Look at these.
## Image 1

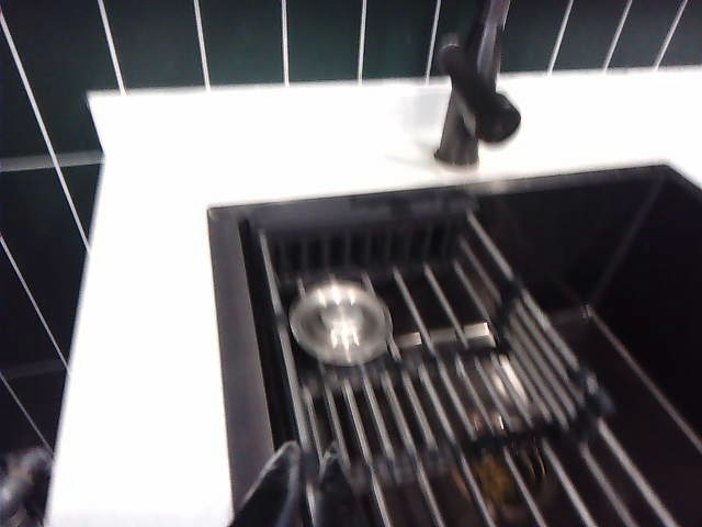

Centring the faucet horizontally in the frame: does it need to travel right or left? Left.
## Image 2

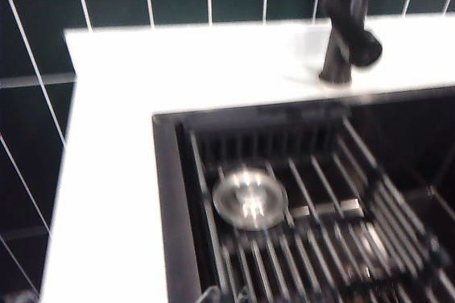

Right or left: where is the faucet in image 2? Right.
